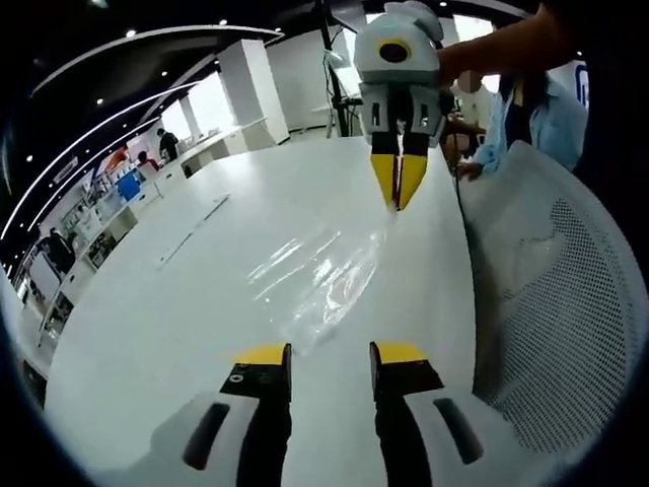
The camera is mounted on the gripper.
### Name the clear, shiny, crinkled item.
a transparent plastic bag

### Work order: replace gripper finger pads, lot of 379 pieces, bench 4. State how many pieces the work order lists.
379 pieces

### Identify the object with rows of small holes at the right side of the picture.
a white mesh basket

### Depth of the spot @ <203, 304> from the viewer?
About 28.1 centimeters from the camera.

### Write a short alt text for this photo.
Yellow-tipped robot grippers work over a white table in a bright indoor space with people in the background.

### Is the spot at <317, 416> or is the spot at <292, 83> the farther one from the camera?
The spot at <292, 83>.

